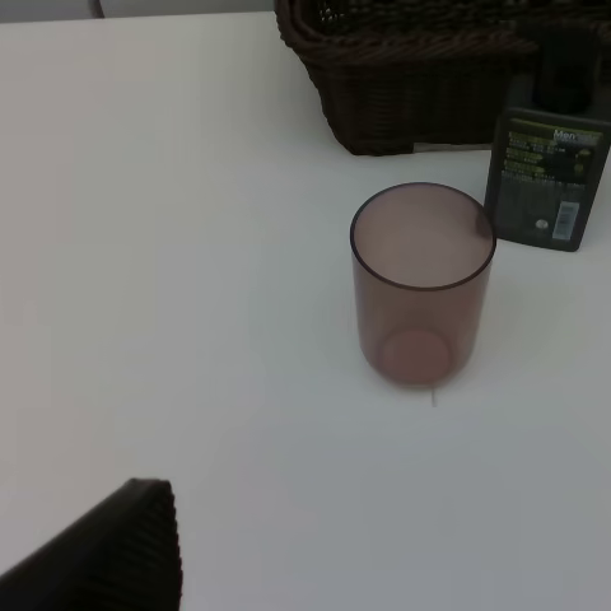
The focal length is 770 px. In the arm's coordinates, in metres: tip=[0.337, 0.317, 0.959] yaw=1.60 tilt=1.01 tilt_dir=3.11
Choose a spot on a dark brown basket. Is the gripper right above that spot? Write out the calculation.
Dark brown basket: pixel (411, 77)
Spot straight below the gripper: below the image
Offset right in the image ≈ 0.021 m
Offset up in the image ≈ 0.335 m
Image right, in the arm's axes = (cos(yaw), sin(yaw)) = (cos(1.60), sin(1.60)) = (-0.029, 1.000)
Image up, in the arm's axes = (-sin(yaw), cos(yaw)) = (-1.000, -0.029)
Move = offset right · image right + offset up · image up = 0.021 · (-0.029, 1.000) + 0.335 · (-1.000, -0.029) = (-0.336, 0.011) m
New position = tip + move = (0.337, 0.317) + (-0.336, 0.011) = (0.001, 0.328) m
Distance to move = √((-0.336)² + 0.011²) = 0.336 m
Lined up (within 0.02 m)? 0.336 ≥ 0.02, so no
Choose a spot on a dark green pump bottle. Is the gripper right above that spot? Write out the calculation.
Dark green pump bottle: pixel (554, 167)
Spot straight below the gripper: below the image
Offset right in the image ≈ 0.100 m
Offset up in the image ≈ 0.263 m
Image right, in the arm's axes = (cos(yaw), sin(yaw)) = (cos(1.60), sin(1.60)) = (-0.029, 1.000)
Image up, in the arm's axes = (-sin(yaw), cos(yaw)) = (-1.000, -0.029)
Move = offset right · image right + offset up · image up = 0.100 · (-0.029, 1.000) + 0.263 · (-1.000, -0.029) = (-0.266, 0.092) m
New position = tip + move = (0.337, 0.317) + (-0.266, 0.092) = (0.071, 0.409) m
Distance to move = √((-0.266)² + 0.092²) = 0.281 m
Lined up (within 0.02 m)? 0.281 ≥ 0.02, so no
